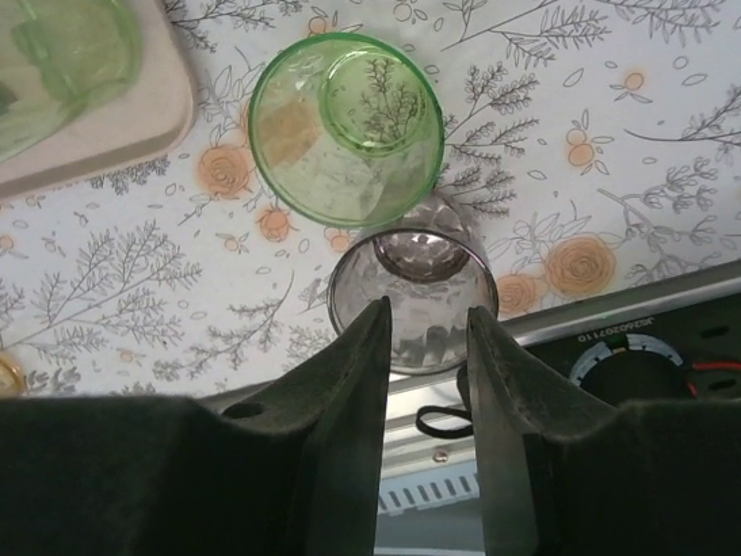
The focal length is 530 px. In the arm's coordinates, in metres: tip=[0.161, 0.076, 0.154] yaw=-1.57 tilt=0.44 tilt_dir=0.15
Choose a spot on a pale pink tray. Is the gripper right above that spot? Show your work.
Pale pink tray: pixel (136, 128)
Going straight down, the gripper lands at: (452, 167)
Gap right in the image ≈ -0.164 m
Gap up in the image ≈ 0.019 m
Image right, in the arm's axes = (cos(yaw), sin(yaw)) = (cos(-1.57), sin(-1.57)) = (0.001, -1.000)
Image up, in the arm's axes = (-sin(yaw), cos(yaw)) = (1.000, 0.001)
Move = gap right * image right + gap up * image up = -0.164 * (0.001, -1.000) + 0.019 * (1.000, 0.001) = (0.019, 0.164) m
Goal = tip + move = (0.161, 0.076) + (0.019, 0.164) = (0.180, 0.240) m
Distance to move = sqrt(0.019^2 + 0.164^2) = 0.165 m
Lined up (within 0.02 m)? 0.165 >= 0.02, so no
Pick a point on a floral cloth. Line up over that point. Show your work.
Floral cloth: pixel (646, 86)
Going straight down, the gripper lands at: (452, 167)
Gap right in the image ≈ 0.094 m
Gap up in the image ≈ 0.043 m
Image right, in the arm's axes = (cos(yaw), sin(yaw)) = (cos(-1.57), sin(-1.57)) = (0.001, -1.000)
Image up, in the arm's axes = (-sin(yaw), cos(yaw)) = (1.000, 0.001)
Move = gap right * image right + gap up * image up = 0.094 * (0.001, -1.000) + 0.043 * (1.000, 0.001) = (0.043, -0.094) m
Goal = tip + move = (0.161, 0.076) + (0.043, -0.094) = (0.204, -0.018) m
Distance to move = sqrt(0.043^2 + (-0.094)^2) = 0.103 m
Lined up already (within 0.02 m)? 0.103 >= 0.02, so no
